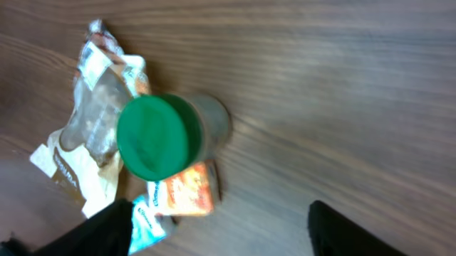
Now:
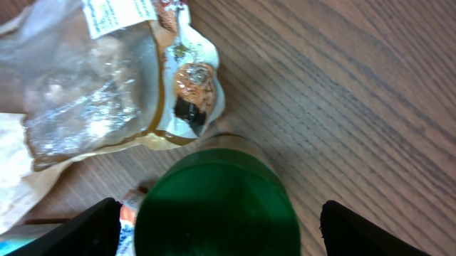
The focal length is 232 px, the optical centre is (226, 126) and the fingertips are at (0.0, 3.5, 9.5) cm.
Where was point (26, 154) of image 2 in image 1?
[93, 161]
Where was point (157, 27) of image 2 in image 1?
[114, 66]
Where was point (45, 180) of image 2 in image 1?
[112, 173]
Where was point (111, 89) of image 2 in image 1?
[110, 109]
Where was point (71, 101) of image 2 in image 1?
[96, 125]
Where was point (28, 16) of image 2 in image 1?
[75, 101]
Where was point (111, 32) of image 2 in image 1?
[96, 83]
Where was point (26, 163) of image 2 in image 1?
[95, 165]
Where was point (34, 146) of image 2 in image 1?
[94, 155]
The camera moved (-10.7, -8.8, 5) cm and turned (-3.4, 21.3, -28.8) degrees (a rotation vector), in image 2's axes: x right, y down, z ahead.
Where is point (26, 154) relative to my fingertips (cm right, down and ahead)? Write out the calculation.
In image 1: (93, 161)
Lens distortion: small
Without the rotation = (93, 161) rotated by (3.4, -21.3, 28.8) degrees = (-55, 36)
Parallax in y = 36 - 154 = -118 px
Pixels from centre = 36 - 126 = -90 px
Depth = (focal length × move down - pixels from centre × move ahead) / parallax = (232 × (-8.8) - (-90) × 5) / (-118) = (-2041.6 - (-450)) / (-118) = -1591.6 / (-118) = 13.5 cm
Right of the camera ≈ -11.8 cm
Down from the camera ≈ 1.6 cm
Offset = (right, down, depth) - fingertips = (-11.8, 1.6, 13.5) - (0.0, 3.5, 9.5) = (-11.8, -1.9, 4.0) cm
Is that point where the fingertips would close? no
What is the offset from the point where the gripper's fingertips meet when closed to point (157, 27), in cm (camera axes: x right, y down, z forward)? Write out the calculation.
In image 1: (114, 66)
Lens distortion: small
Without the rotation = (114, 66) rotated by (3.4, -21.3, 28.8) degrees = (44, -54)
Parallax in x = 44 - 157 = -113 px
Pixels from centre = 44 - 226 = -182 px
Depth = (focal length × move right - pixels from centre × move ahead) / parallax = (232 × (-10.7) - (-182) × 5) / (-113) = (-2482.4 - (-910)) / (-113) = -1572.4 / (-113) = 13.9 cm
Right of the camera = (x - centre x) × depth / focal length = (157 - 226) × 13.9 / 232 = -4.1 cm
Down from the camera = (y - centre y) × depth / focal length = (27 - 126) × 13.9 / 232 = -5.9 cm
Offset = (right, down, depth) - fingertips = (-4.1, -5.9, 13.9) - (0.0, 3.5, 9.5) = (-4.1, -9.4, 4.4) cm
Is that point where the fingertips would close? no
